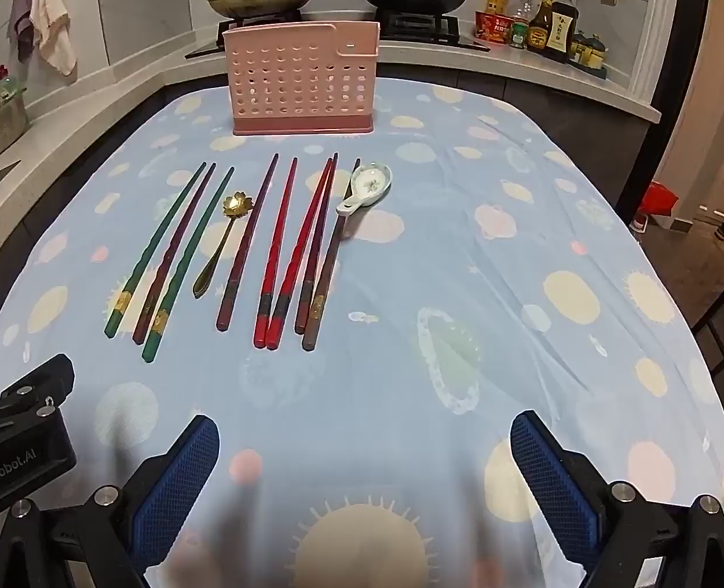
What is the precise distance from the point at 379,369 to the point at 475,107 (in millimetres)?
511

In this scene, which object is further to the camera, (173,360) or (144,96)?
(144,96)

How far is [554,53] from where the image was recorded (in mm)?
844

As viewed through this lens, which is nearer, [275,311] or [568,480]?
[568,480]

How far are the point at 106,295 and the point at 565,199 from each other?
1.508ft

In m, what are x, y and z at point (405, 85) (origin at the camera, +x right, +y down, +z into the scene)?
(0.072, -0.362, 0.542)

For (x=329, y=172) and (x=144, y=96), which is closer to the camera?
(x=329, y=172)

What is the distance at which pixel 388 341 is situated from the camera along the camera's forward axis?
215 mm

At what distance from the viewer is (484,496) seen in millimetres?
151

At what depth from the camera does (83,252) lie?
26.9 centimetres

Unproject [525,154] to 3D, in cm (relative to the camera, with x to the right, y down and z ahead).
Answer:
(21.3, -18.8, 41.5)

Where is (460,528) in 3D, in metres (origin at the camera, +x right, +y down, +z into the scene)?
(0.047, 0.112, 0.140)

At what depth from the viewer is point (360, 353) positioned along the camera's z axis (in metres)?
0.209

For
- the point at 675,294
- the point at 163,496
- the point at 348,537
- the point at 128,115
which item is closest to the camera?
the point at 163,496

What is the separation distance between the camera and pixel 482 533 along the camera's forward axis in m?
0.138

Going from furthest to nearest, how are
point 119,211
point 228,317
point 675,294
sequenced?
point 675,294
point 119,211
point 228,317

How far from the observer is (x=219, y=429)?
0.174 m

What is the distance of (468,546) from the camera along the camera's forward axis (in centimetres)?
13.4

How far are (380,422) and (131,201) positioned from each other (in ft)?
1.116

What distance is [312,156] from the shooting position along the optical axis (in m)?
0.376

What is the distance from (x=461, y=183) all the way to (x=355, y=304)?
0.194m

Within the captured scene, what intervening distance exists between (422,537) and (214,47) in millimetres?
1047

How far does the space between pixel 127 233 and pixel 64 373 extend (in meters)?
0.211
